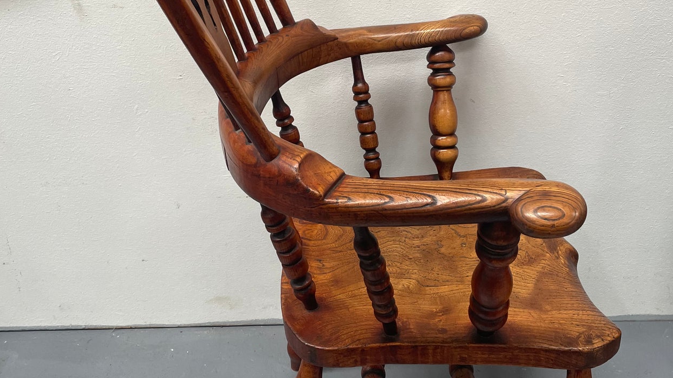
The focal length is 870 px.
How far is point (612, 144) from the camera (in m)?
1.75
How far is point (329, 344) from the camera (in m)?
1.17
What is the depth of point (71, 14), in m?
1.65
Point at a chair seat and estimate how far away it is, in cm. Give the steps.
Position in the image: (444, 302)
Opposite edges: (282, 290), (617, 330)
Apparent span = √((617 - 282)² + (330 - 290)²) = 337 px
Real span ≈ 47.5 cm
Depth = focal length · real span / apparent span = 870 · 47.5 / 337 = 122.6 cm
